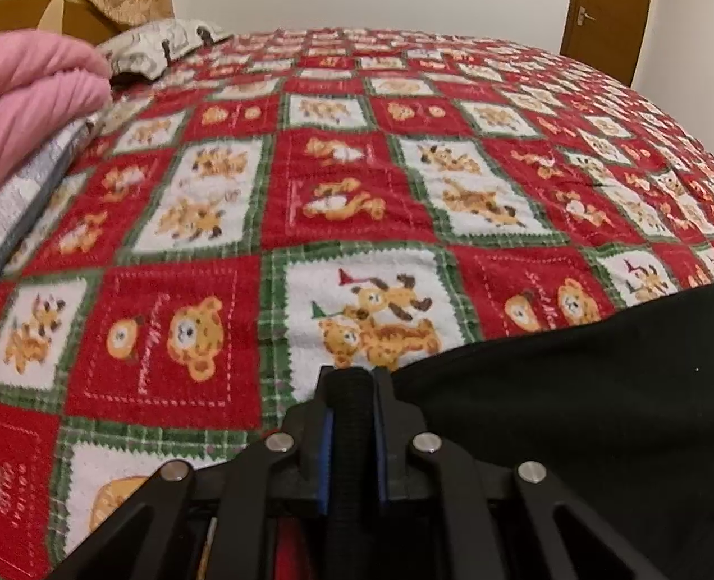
Query: Depth-wise, pixel <366, 357> or pixel <282, 193>: which comes first? Tell me briefly.
Result: The nearer one is pixel <366, 357>.
Query: Let me know the depth of pixel <96, 317>. (in millimeters) No need to be exact. Tell me briefly.
Result: Roughly 141 millimeters.
Query: Give me the depth of pixel <244, 322>. (in millimeters) No need to be exact. Tell me briefly.
Result: It's roughly 145 millimeters from the lens.
Query: Taking depth into account, what's the distance between pixel <532, 420> and pixel <366, 357> in millimeters? No need to be exact. Tell me briefly.
Result: Around 70 millimeters, point to point.
Query: Can you tell how far pixel <547, 276> is from the camera in millimeters? No need to be exact. Tell me briefly.
Result: The camera is 174 millimeters from pixel <547, 276>.
Query: distance camera pixel <532, 420>
(in millimeters) No need to be exact. Tell me briefly.
Result: I'd estimate 109 millimeters.
Query: Quick one: depth of pixel <433, 405> in millimeters? No need to be exact. Tell me briefly.
Result: It's about 117 millimeters away.
